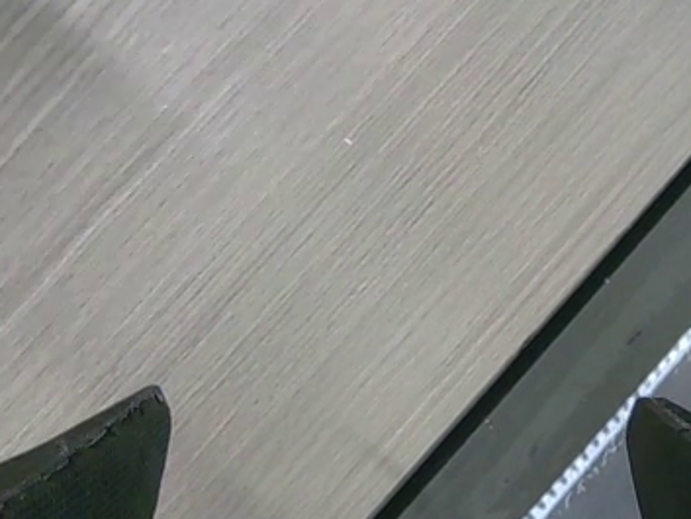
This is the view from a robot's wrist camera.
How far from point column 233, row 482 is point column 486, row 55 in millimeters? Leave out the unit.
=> 217
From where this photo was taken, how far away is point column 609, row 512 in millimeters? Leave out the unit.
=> 551
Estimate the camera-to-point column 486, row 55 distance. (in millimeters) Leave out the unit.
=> 324
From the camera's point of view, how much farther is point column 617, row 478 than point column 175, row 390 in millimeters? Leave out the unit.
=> 220
